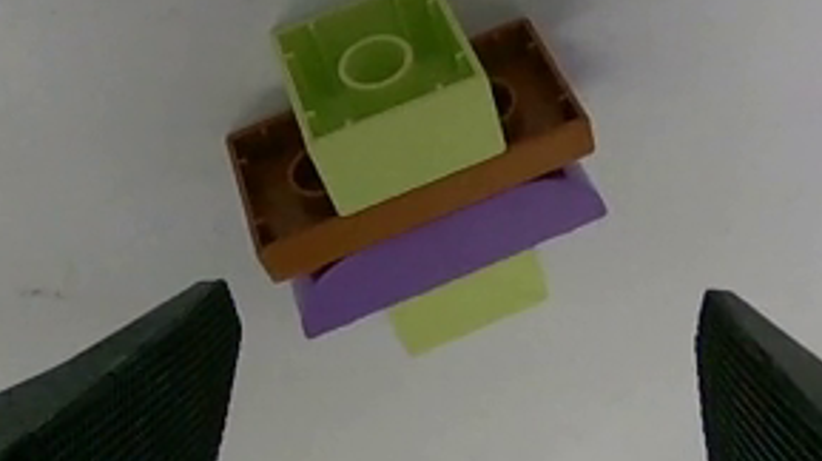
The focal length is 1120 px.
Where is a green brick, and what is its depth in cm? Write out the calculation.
Location: (391, 101)
Edge pixels: (358, 4), (423, 183)
Apparent span = √((423 − 358)² + (183 − 4)²) = 190 px
Actual span ≈ 3.5 cm
Depth = focal length × actual span / apparent span = 1120 × 3.5 / 190 = 20.6 cm
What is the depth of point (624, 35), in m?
0.233
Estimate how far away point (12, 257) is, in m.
0.216
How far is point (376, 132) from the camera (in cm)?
18.6
